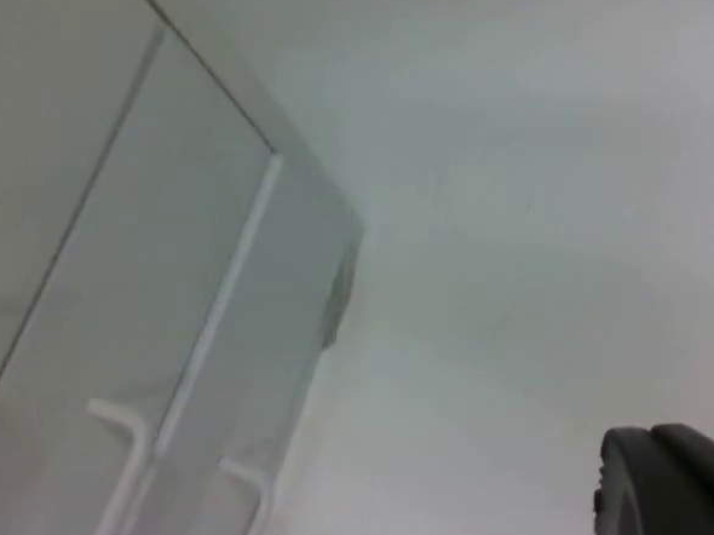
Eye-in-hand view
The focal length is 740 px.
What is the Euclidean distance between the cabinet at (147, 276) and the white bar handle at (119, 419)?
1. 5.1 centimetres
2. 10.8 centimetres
1.
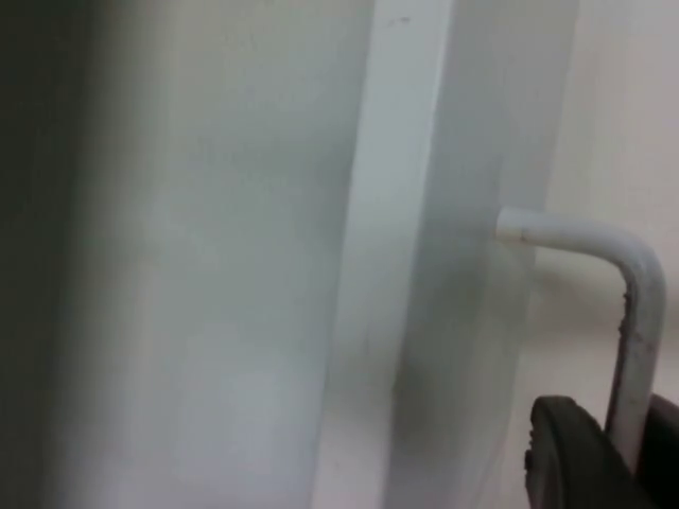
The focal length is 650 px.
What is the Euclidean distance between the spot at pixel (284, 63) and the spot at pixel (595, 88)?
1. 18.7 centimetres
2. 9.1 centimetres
2.
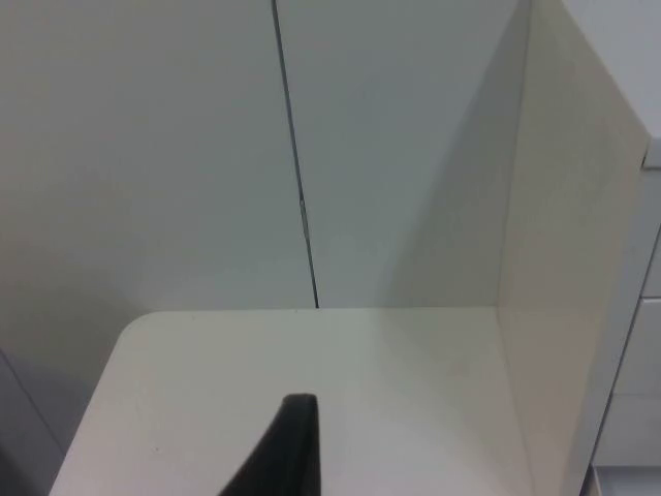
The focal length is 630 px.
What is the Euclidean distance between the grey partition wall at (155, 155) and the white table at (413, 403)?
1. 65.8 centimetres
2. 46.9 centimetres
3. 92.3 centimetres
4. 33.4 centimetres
4.
